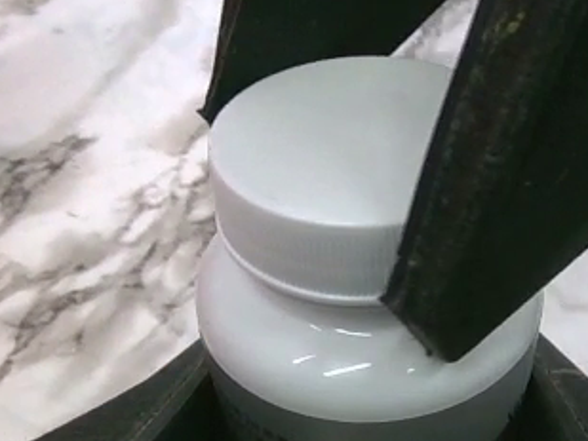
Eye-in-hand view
camera distance pixel (113, 44) minus pixel (54, 308): 4in
measured depth of the white cap at pixel (309, 175): 3in
nearer the camera, the white pill bottle at pixel (360, 394) or pixel (179, 329): the white pill bottle at pixel (360, 394)
pixel (63, 156) range from camera: 16in
range pixel (113, 44) to the white cap at pixel (309, 175): 15in
range the white pill bottle at pixel (360, 394) to pixel (223, 379): 1in
depth to pixel (223, 379): 4in
